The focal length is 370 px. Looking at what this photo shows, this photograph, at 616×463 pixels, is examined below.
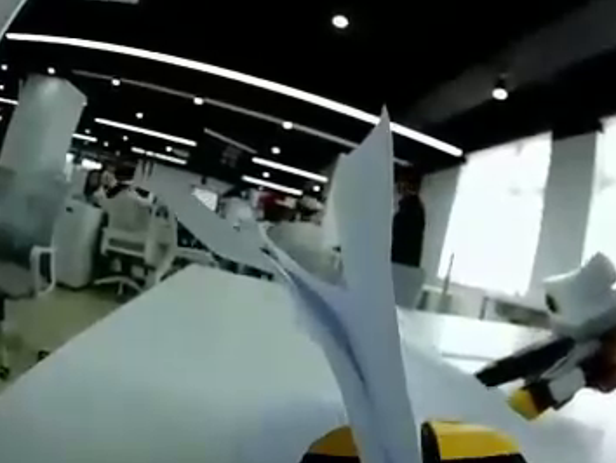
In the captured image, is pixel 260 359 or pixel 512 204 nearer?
pixel 260 359

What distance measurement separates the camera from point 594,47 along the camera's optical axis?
1949 millimetres

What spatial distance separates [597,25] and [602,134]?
124.2 centimetres

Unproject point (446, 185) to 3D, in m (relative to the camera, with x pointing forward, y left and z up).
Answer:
(5.212, -2.056, 0.712)

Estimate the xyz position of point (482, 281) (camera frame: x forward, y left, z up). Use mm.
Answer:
(3764, -1949, -559)

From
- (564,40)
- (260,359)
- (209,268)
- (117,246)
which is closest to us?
(260,359)

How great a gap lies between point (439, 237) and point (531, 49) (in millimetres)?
3111

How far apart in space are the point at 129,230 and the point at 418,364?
3347 mm

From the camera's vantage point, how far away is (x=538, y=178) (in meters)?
3.304

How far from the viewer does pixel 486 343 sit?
0.734 m

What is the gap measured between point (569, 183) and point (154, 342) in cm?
367.6

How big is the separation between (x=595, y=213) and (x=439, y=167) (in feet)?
10.593

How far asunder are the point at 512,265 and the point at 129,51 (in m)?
4.952

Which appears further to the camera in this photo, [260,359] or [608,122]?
[608,122]

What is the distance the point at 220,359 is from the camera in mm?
340

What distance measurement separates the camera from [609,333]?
260mm

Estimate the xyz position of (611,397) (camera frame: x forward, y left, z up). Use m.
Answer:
(0.359, -0.429, -0.250)

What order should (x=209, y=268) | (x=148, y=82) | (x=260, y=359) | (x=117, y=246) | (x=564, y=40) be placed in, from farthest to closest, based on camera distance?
(x=148, y=82) → (x=117, y=246) → (x=564, y=40) → (x=209, y=268) → (x=260, y=359)

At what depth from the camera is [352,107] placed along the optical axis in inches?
166.46

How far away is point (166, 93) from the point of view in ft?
17.608

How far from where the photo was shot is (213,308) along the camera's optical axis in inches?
21.97

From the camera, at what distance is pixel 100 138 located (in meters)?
5.836

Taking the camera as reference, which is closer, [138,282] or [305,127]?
[138,282]
